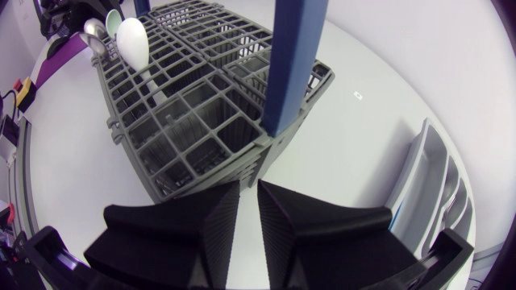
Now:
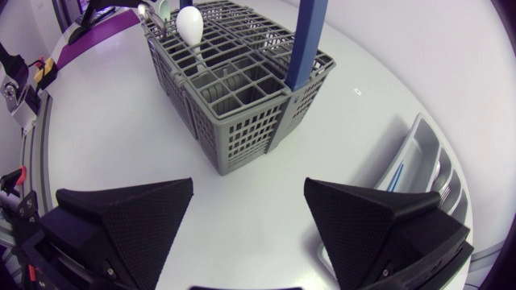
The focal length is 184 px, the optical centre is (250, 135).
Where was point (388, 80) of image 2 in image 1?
[389, 77]
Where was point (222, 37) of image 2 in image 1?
[175, 53]
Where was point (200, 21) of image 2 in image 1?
[144, 37]
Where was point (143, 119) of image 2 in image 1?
[113, 149]
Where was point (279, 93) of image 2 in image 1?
[251, 147]
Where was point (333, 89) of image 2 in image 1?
[330, 95]
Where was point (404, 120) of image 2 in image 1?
[409, 124]
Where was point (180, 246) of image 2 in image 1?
hidden
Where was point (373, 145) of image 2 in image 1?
[377, 160]
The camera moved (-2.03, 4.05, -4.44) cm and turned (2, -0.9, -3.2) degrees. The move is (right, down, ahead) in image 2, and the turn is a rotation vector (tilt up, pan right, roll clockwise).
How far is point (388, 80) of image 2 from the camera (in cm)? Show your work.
Same point in image 1: (389, 77)
Lens distortion: too large to triangulate
Depth ≈ 40.1 cm
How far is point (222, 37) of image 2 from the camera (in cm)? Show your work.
Same point in image 1: (175, 53)
Lens distortion: too large to triangulate
Depth ≈ 16.7 cm
